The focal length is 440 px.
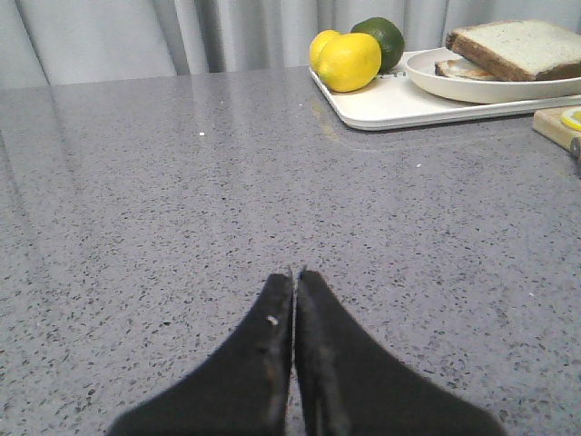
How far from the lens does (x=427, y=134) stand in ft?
1.285

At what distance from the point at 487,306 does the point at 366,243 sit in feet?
0.234

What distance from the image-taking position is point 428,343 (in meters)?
0.186

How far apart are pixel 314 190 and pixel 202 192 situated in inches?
3.22

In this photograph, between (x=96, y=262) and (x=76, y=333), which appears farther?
(x=96, y=262)

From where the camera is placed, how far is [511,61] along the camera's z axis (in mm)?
420

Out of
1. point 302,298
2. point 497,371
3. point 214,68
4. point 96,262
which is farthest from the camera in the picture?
point 214,68

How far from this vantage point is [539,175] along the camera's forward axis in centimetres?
31.0

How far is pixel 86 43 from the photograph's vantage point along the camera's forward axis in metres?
0.635

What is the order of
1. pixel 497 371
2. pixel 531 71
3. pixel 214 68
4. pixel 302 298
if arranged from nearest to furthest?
pixel 302 298, pixel 497 371, pixel 531 71, pixel 214 68

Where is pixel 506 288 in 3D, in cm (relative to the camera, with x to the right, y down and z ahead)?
(10.1, 4.3, 21.2)

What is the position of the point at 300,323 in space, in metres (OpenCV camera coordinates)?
(0.002, 0.029, 0.101)

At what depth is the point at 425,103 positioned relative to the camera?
0.469 metres

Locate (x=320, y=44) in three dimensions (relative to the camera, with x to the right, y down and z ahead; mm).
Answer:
(38, -194, 567)

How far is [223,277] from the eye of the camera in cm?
23.4

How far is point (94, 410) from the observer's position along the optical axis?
0.169m

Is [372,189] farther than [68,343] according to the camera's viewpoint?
Yes

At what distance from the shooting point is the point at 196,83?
2.079 feet

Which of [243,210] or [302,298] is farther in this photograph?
[243,210]

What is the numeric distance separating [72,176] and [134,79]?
1.121ft

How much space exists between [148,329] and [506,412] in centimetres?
14.9

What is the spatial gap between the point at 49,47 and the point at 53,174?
0.353m
